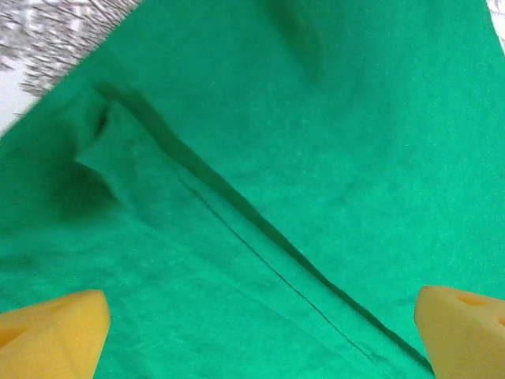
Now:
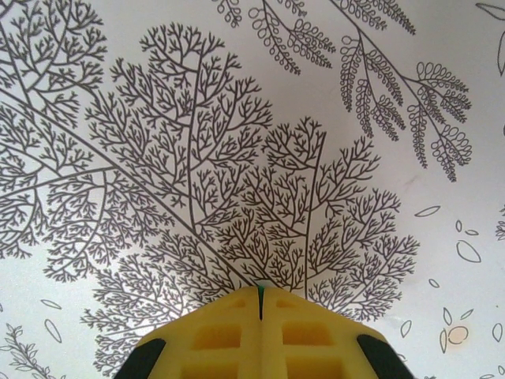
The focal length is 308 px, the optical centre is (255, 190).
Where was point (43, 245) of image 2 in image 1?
[23, 61]
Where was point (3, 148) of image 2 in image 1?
out of view
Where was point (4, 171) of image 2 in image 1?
out of view
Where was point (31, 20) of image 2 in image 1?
out of view
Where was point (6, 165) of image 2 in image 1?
out of view
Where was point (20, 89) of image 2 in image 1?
out of view
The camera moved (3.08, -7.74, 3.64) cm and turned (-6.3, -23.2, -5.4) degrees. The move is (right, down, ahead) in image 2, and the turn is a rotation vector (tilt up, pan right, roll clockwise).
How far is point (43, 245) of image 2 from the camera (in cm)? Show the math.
Same point in image 1: (23, 61)
Lens distortion: small
Without the rotation = (23, 61) rotated by (6.3, 23.2, 5.4) degrees = (185, 33)
Parallax in y = 33 − 245 = -212 px
Pixels from centre = 33 − 190 = -157 px
Depth = (focal length × move down − pixels from centre × move ahead) / parallax = (308 × (-7.74) − (-157) × 3.64) / (-212) = (-2383.92 − (-571.48)) / (-212) = -1812.44 / (-212) = 8.5 cm
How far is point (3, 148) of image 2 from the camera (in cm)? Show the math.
Same point in image 1: out of view, so can't triangulate
Depth by eye ≈ 7.6 cm
